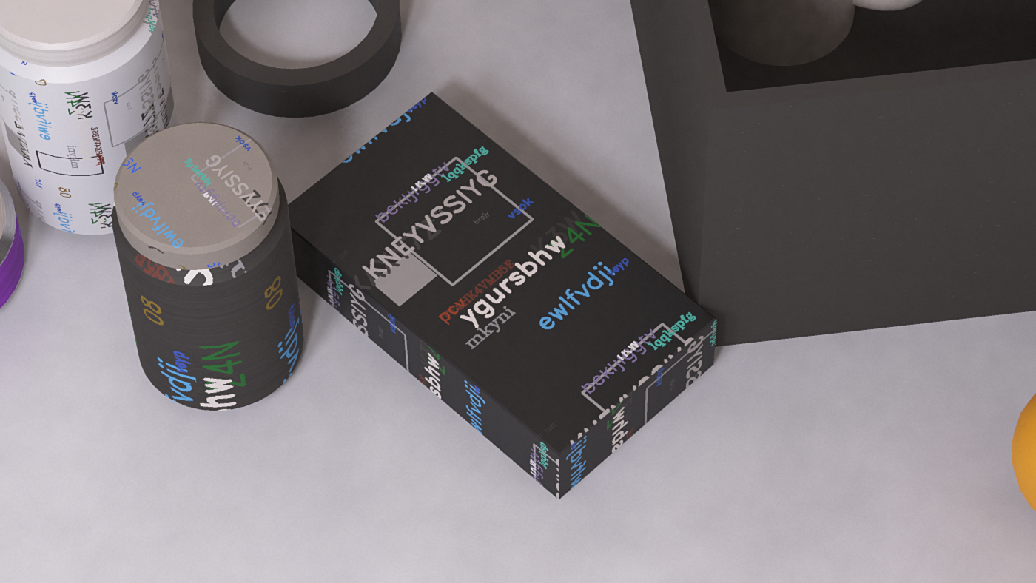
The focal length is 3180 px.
**Question:** What distance is there between pixel (751, 503) and the jar at (208, 265), in centimeters?
**Answer:** 25

**Question:** Compute the depth of the jar at (208, 265) in camera coordinates. Measure in centimeters.
**Answer:** 127

**Question:** What's the spatial distance between pixel (559, 444) and the box at (498, 294), in centimeters?
**Answer:** 8

**Question:** the depth at pixel (559, 444), in centimeters?
**Answer:** 131

**Question:** camera to the box at (498, 294) distance pls
Measure in centimeters.
**Answer:** 135

**Question:** Roughly how far is pixel (134, 504) from pixel (966, 173) in the actual scene, in centimeters?
**Answer:** 37

**Question:** camera to pixel (966, 173) distance pls
Measure in centimeters.
**Answer:** 129

